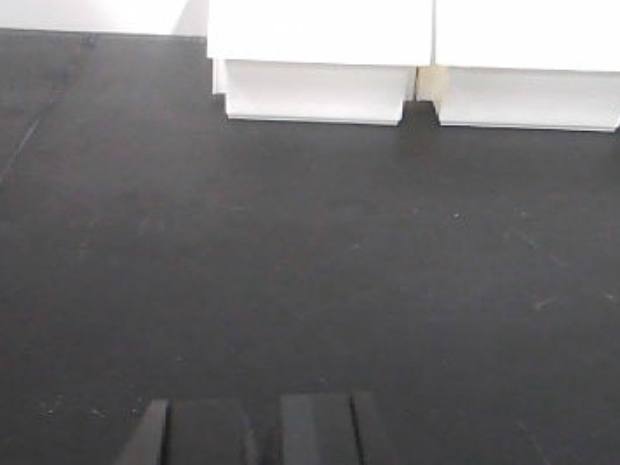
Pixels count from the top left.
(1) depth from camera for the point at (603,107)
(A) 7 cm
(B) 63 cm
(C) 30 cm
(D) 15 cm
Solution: (B)
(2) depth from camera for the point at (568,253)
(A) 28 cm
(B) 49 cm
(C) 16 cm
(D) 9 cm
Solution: (B)
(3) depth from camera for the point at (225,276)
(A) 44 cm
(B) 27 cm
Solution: (A)
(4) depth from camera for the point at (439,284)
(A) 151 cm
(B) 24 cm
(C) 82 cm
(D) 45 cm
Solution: (D)
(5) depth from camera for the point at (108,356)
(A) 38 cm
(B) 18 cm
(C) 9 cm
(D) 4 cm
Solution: (A)
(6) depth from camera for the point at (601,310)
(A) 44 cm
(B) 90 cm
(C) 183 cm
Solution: (A)
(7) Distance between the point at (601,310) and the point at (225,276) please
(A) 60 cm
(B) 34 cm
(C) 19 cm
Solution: (C)
